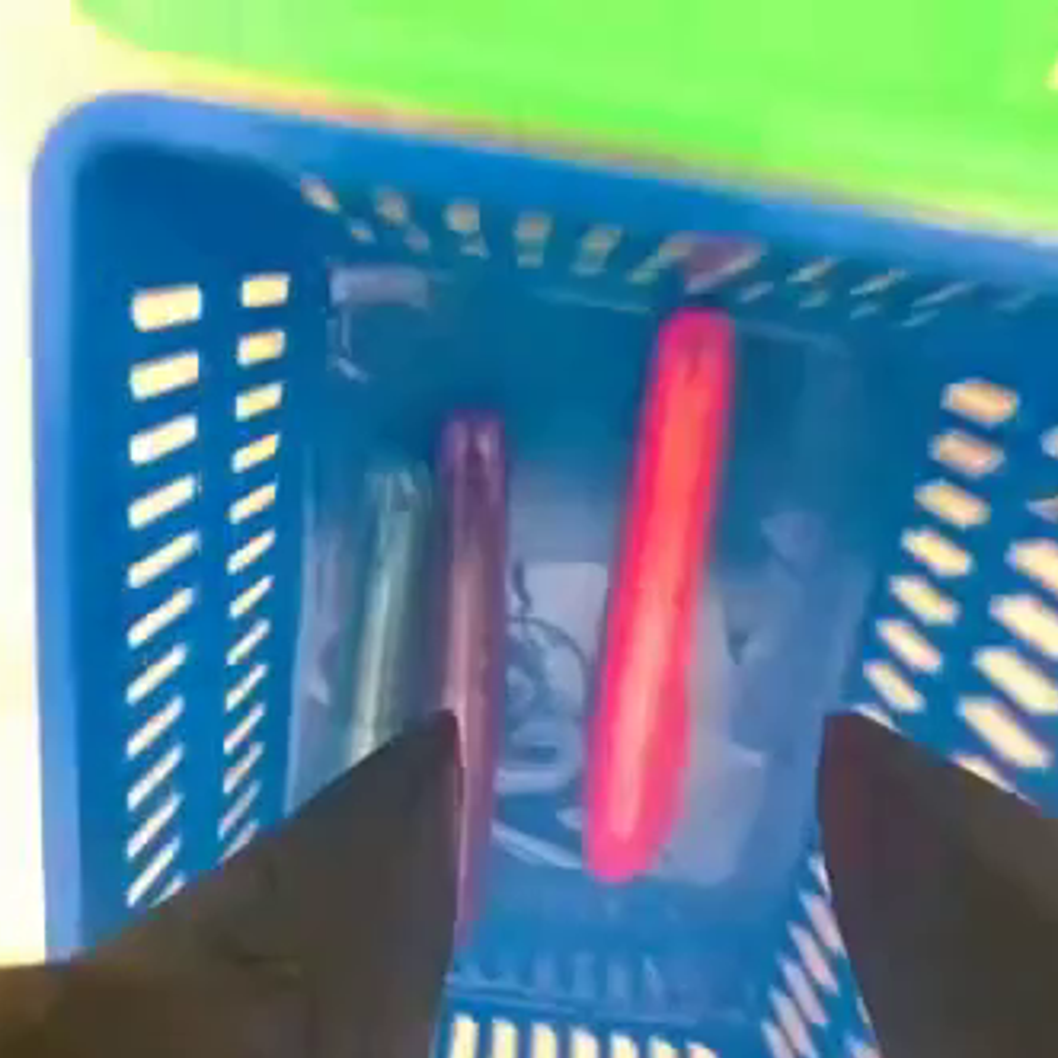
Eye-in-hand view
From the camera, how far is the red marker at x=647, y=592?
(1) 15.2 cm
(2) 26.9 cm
1
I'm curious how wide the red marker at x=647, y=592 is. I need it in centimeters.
1.3 cm
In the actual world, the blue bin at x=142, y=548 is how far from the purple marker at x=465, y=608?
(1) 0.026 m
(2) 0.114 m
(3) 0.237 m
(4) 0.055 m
4
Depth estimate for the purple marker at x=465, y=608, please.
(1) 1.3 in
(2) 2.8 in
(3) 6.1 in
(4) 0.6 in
3
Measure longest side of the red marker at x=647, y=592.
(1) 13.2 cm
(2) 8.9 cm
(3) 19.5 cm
2
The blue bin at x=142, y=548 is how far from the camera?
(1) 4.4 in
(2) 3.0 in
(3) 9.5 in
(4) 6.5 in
1
